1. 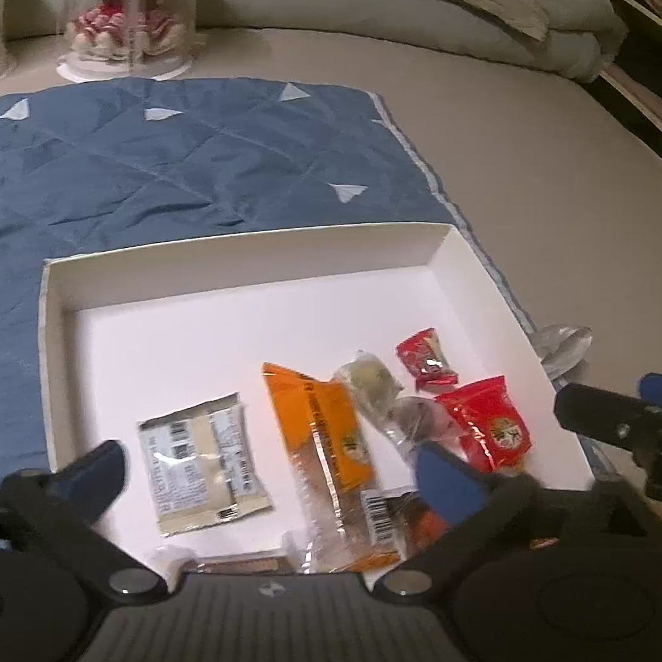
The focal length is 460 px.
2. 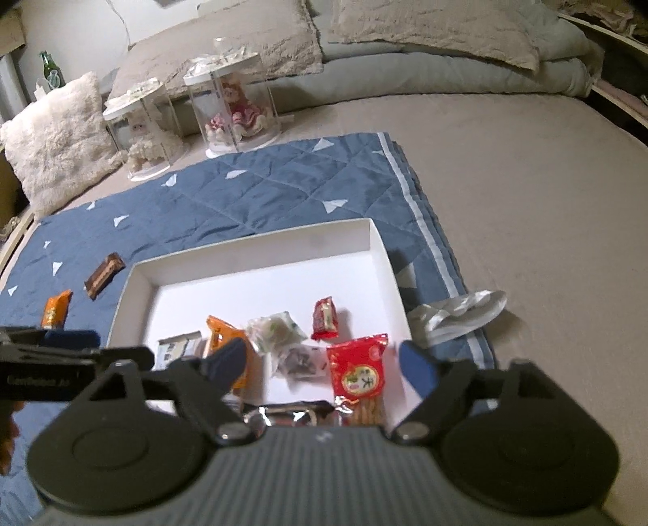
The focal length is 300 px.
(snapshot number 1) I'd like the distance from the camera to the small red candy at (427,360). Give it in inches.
12.7 in

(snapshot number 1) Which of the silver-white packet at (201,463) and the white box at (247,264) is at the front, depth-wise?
the silver-white packet

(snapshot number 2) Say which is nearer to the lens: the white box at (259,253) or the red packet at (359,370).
the red packet

